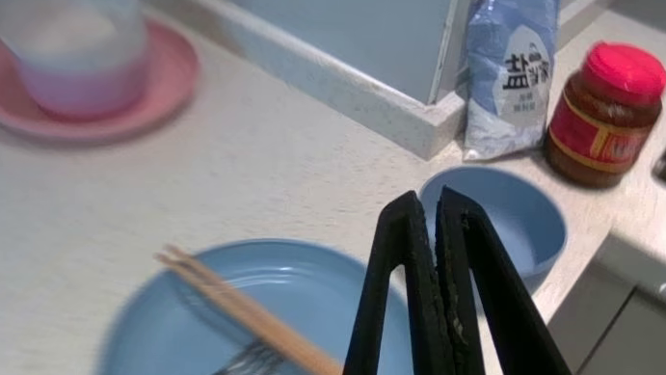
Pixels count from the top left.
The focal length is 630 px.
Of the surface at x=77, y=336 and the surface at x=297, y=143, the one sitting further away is the surface at x=297, y=143.
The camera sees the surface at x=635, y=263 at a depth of 0.528 m.
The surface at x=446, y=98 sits 0.582 m from the camera.
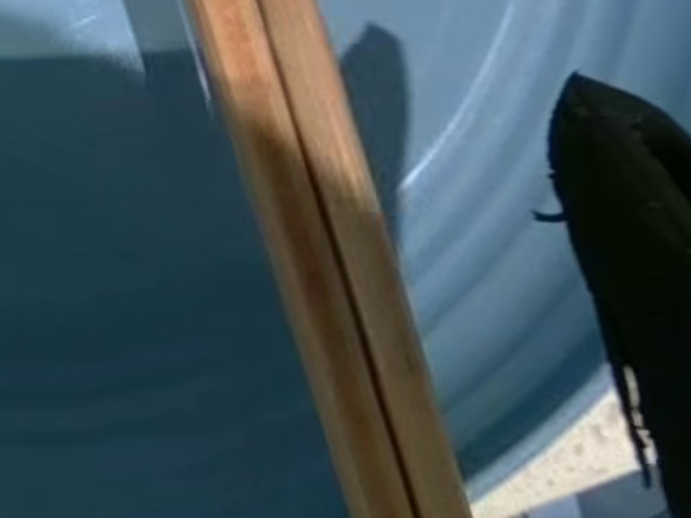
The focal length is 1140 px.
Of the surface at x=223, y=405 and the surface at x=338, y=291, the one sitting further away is the surface at x=223, y=405.
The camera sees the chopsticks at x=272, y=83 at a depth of 0.127 m.
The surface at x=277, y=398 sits 0.168 m from the camera.
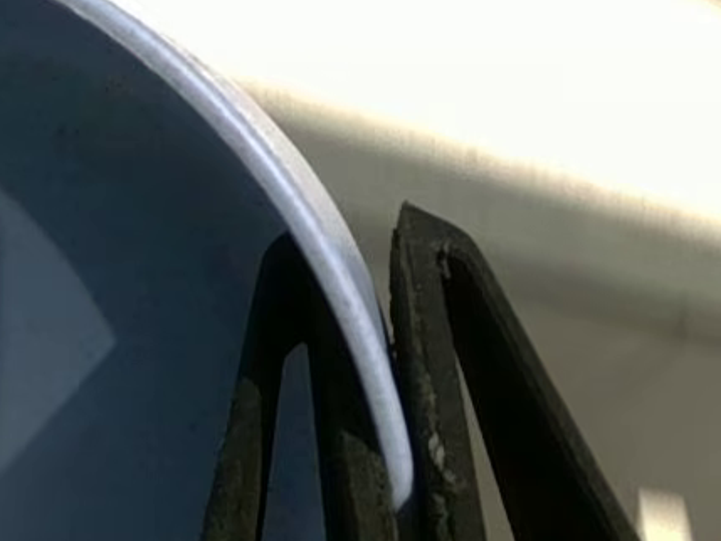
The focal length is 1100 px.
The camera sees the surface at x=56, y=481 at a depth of 0.156 m.
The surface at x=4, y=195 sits 0.147 m from the camera.
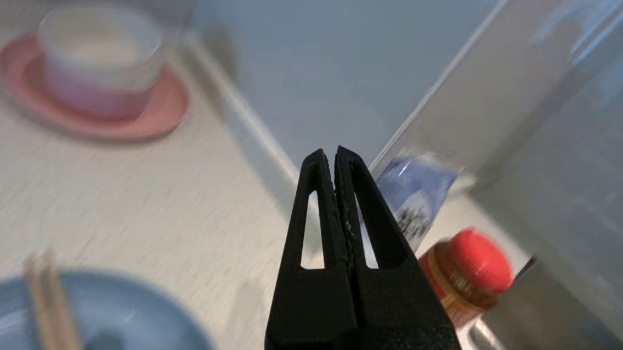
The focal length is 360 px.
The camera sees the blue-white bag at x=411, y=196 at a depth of 0.408 m.
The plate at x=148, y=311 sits 0.280 m from the camera.
